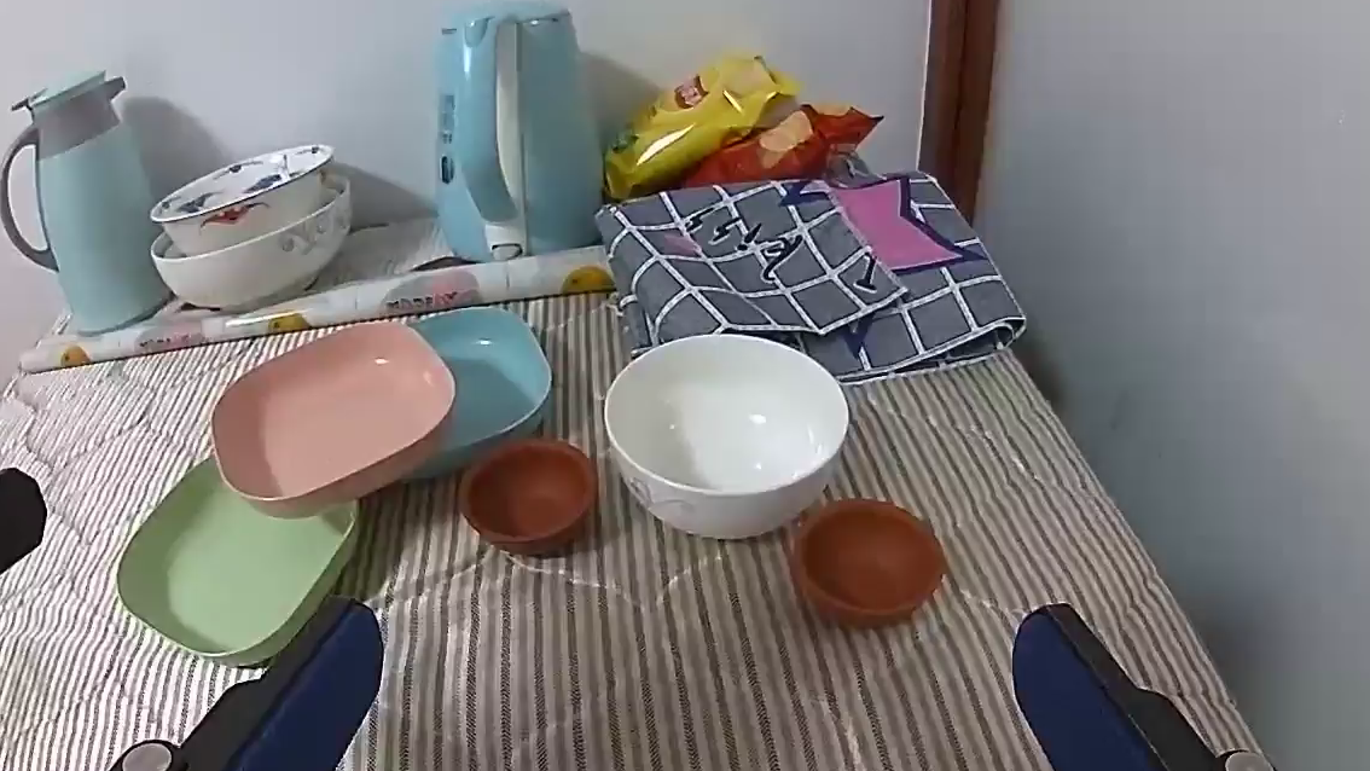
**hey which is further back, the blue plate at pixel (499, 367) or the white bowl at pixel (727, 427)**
the blue plate

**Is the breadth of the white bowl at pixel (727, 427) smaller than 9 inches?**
yep

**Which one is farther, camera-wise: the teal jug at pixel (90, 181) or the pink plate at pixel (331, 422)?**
the teal jug

